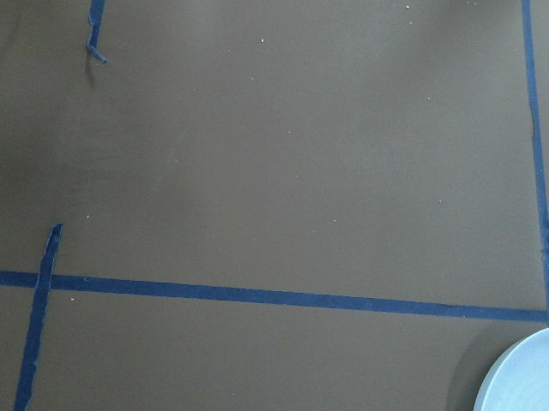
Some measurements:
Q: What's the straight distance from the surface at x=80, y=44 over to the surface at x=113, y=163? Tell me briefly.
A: Around 10 centimetres, point to point.
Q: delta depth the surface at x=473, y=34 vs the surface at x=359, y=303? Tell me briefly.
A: Just about 7 centimetres.
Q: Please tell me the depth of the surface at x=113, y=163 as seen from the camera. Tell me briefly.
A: 29 centimetres or so.
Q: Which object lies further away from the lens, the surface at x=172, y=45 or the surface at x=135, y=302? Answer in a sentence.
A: The farther one is the surface at x=172, y=45.
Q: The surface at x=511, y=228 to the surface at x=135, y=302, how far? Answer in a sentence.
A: My estimate is 31 centimetres.
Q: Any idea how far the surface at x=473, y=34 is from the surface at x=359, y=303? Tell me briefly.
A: approx 28 centimetres
